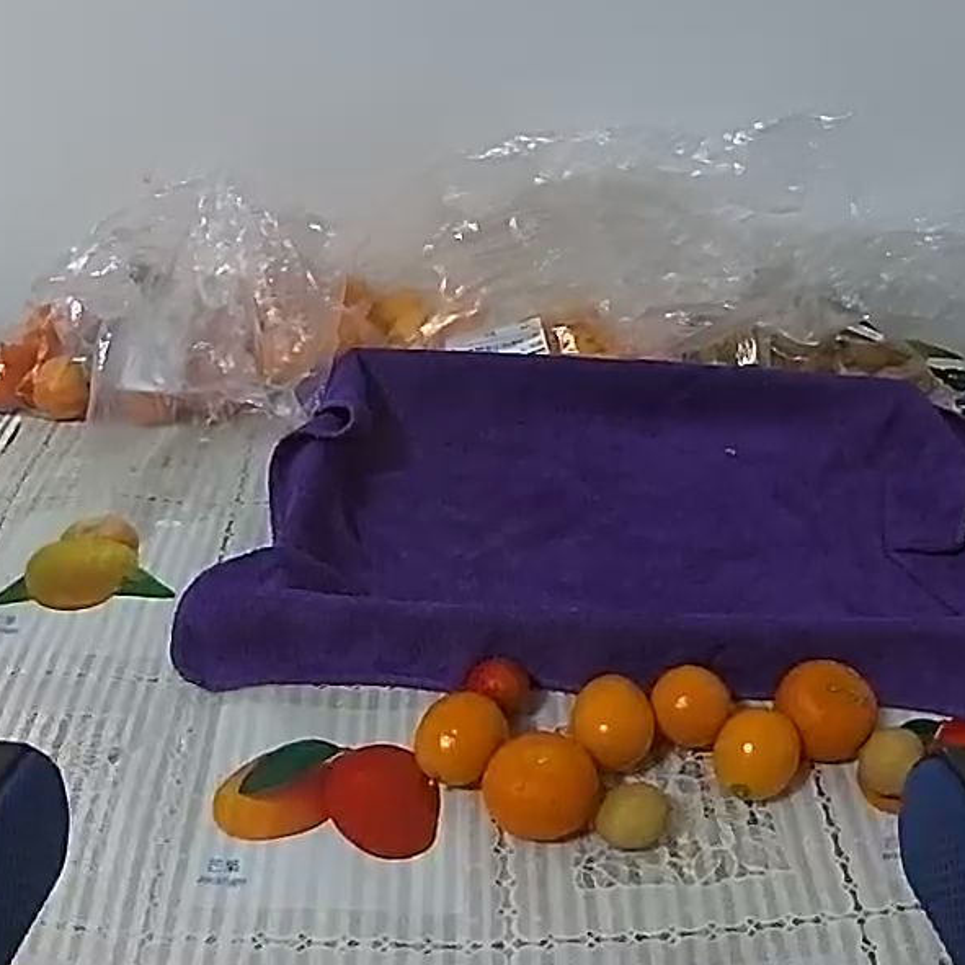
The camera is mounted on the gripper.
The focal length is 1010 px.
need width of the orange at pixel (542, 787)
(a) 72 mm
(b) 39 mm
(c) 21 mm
(b) 39 mm

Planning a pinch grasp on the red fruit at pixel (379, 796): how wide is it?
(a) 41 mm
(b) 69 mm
(a) 41 mm

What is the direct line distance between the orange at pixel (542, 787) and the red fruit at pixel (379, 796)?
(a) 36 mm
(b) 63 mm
(b) 63 mm

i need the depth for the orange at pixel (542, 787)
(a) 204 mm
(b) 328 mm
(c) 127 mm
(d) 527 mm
(b) 328 mm

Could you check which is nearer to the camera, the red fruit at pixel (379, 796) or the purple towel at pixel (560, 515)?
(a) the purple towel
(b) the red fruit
(b) the red fruit

